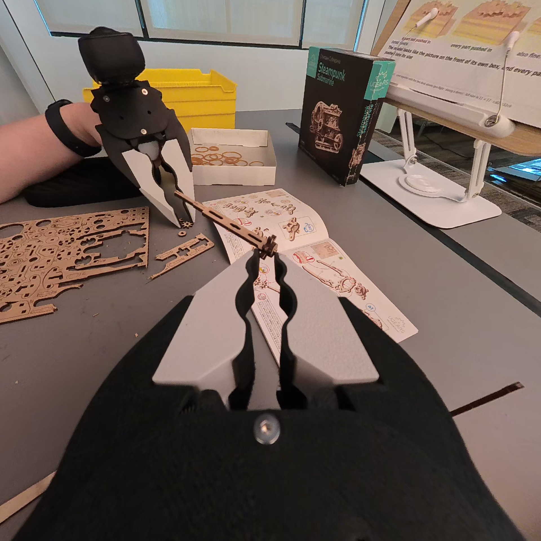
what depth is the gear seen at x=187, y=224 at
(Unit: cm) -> ~31.5cm
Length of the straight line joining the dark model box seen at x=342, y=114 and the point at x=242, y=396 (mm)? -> ~425mm
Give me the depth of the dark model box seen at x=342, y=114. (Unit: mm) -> ~369mm
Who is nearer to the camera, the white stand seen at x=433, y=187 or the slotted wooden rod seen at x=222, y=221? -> the slotted wooden rod
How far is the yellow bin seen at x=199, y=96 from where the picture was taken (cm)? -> ~46.2cm
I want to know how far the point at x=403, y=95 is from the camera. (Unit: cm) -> ~32.2cm
